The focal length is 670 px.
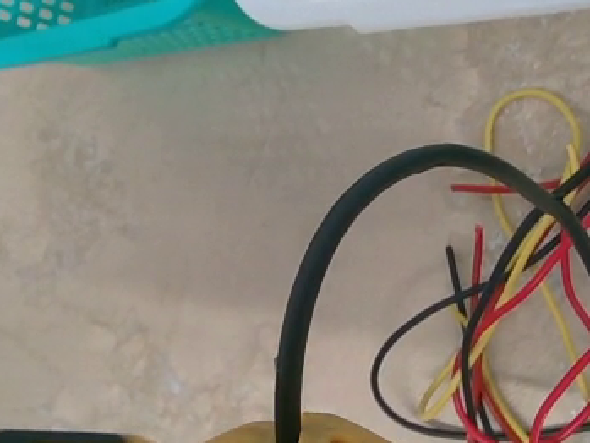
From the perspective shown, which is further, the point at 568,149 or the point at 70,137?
the point at 70,137

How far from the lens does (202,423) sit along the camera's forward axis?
37.1cm

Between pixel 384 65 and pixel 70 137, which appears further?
pixel 70 137

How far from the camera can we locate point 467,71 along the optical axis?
0.306 meters

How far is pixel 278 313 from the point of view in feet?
1.150

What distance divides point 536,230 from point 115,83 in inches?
12.08

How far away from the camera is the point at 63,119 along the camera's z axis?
487mm

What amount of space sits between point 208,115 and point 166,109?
0.128 feet

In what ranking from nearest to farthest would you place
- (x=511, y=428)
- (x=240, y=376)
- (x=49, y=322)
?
(x=511, y=428)
(x=240, y=376)
(x=49, y=322)

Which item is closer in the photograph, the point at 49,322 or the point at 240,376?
the point at 240,376

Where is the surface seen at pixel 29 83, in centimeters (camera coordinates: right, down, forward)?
(-21.0, -10.9, 52.2)

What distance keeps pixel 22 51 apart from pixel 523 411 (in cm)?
29.0

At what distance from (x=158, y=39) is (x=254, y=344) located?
172mm

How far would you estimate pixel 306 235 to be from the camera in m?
0.346

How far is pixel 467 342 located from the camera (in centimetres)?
27.6

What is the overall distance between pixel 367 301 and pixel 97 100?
0.851 ft

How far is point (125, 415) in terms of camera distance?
0.407 meters

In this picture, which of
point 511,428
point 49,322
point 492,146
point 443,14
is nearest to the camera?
point 443,14

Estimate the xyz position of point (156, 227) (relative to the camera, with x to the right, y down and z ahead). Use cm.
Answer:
(-8.6, 0.4, 41.4)

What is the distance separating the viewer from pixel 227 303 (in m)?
0.372

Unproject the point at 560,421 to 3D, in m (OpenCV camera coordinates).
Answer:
(0.104, 0.079, 0.263)

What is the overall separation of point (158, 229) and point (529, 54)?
237 mm

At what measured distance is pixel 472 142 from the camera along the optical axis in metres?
0.300
